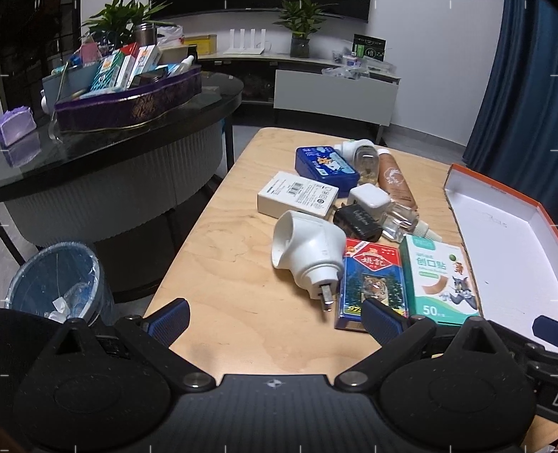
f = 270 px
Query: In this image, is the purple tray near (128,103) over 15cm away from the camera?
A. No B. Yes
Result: B. Yes
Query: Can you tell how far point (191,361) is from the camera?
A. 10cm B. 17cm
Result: B. 17cm
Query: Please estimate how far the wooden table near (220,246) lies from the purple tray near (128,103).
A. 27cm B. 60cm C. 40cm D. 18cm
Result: A. 27cm
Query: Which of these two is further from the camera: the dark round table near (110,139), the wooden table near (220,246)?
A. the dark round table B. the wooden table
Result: A. the dark round table
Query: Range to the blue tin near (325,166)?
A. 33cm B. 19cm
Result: A. 33cm
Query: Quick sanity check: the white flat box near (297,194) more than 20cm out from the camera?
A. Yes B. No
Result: A. Yes
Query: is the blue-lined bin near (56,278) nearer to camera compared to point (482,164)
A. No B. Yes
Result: B. Yes
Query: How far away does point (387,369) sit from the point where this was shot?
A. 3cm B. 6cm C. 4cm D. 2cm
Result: B. 6cm
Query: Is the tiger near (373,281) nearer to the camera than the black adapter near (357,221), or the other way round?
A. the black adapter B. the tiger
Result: B. the tiger
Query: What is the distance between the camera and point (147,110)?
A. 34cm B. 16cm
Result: A. 34cm
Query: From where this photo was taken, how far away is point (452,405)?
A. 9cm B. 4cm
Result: B. 4cm
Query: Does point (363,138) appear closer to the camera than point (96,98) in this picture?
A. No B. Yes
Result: A. No
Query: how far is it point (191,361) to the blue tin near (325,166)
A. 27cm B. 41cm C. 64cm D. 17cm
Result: A. 27cm
